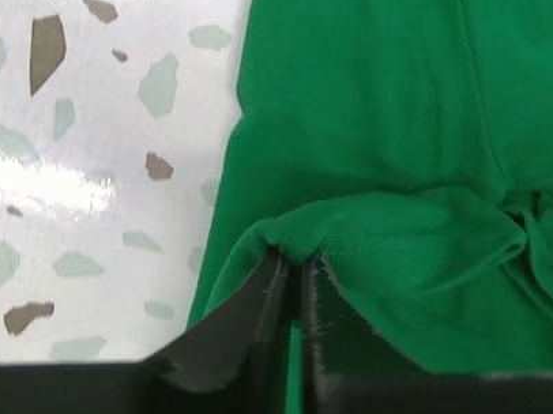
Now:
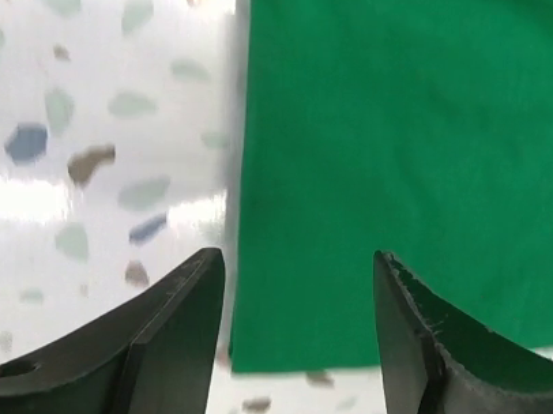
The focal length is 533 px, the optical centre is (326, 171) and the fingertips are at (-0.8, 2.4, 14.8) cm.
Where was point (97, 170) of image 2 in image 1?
[33, 323]
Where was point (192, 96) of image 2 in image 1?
[141, 264]
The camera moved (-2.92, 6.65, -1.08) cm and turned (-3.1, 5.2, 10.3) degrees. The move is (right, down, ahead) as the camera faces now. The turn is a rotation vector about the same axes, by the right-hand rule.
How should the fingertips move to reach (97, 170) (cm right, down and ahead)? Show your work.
In image 1: (33, 323)
Lens distortion: small
Without the rotation = (33, 323) rotated by (3.1, -5.2, -10.3) degrees = (4, 355)
Parallax in y = 355 − 170 = 185 px
Pixels from centre = 355 − 171 = 184 px
Depth = (focal length × move down − pixels from centre × move ahead) / parallax = (533 × 6.65 − 184 × (-1.08)) / 185 = (3544.45 − (-198.72)) / 185 = 3743.17 / 185 = 20.2 cm
Right of the camera = (x − centre x) × depth / focal length = (97 − 326) × 20.2 / 533 = -8.7 cm
Down from the camera = (y − centre y) × depth / focal length = (170 − 171) × 20.2 / 533 = 0.0 cm
Offset = (right, down, depth) − fingertips = (-8.7, 0.0, 20.2) − (-0.8, 2.4, 14.8) = (-7.9, -2.4, 5.4) cm
Between the fingers? no
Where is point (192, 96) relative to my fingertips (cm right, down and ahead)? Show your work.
In image 1: (141, 264)
Lens distortion: small
Without the rotation = (141, 264) rotated by (3.1, -5.2, -10.3) degrees = (105, 274)
Parallax in y = 274 − 96 = 178 px
Pixels from centre = 274 − 171 = 103 px
Depth = (focal length × move down − pixels from centre × move ahead) / parallax = (533 × 6.65 − 103 × (-1.08)) / 178 = (3544.45 − (-111.24)) / 178 = 3655.69 / 178 = 20.5 cm
Right of the camera = (x − centre x) × depth / focal length = (192 − 326) × 20.5 / 533 = -5.2 cm
Down from the camera = (y − centre y) × depth / focal length = (96 − 171) × 20.5 / 533 = -2.9 cm
Offset = (right, down, depth) − fingertips = (-5.2, -2.9, 20.5) − (-0.8, 2.4, 14.8) = (-4.4, -5.3, 5.7) cm
Between the fingers? no
